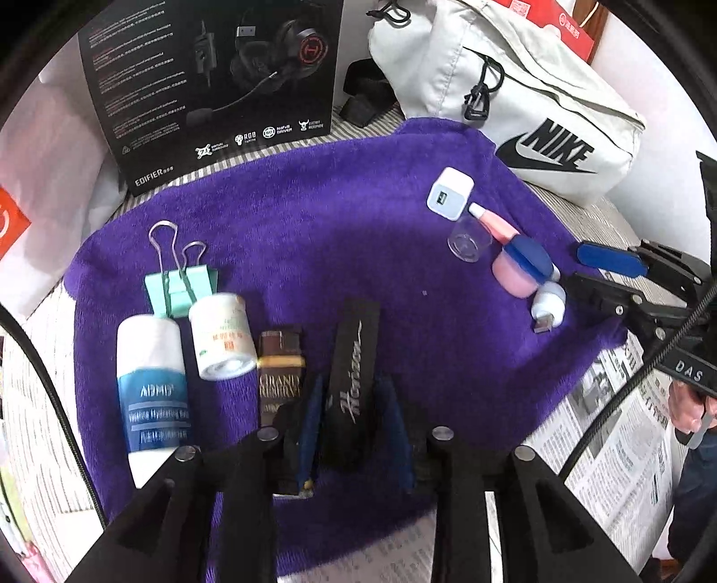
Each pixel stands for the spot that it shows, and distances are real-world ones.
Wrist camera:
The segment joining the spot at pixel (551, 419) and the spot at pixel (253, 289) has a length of 7.9 inches.
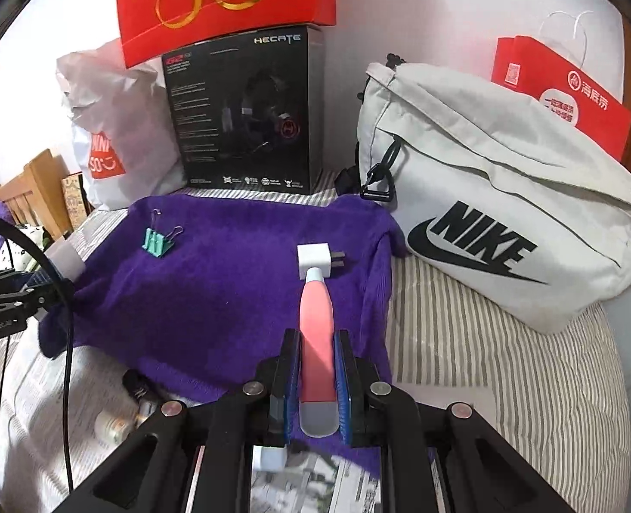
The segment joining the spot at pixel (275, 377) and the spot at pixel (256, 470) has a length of 4.8 inches.
